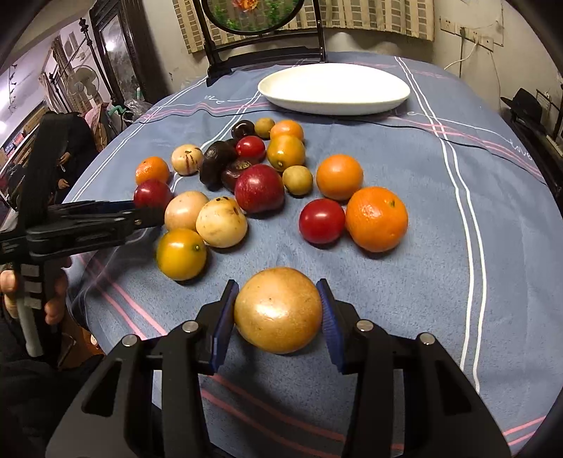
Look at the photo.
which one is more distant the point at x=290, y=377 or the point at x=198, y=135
the point at x=198, y=135
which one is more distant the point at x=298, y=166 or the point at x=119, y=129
the point at x=119, y=129
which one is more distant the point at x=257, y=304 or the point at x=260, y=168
the point at x=260, y=168
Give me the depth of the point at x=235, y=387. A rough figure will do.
10 cm
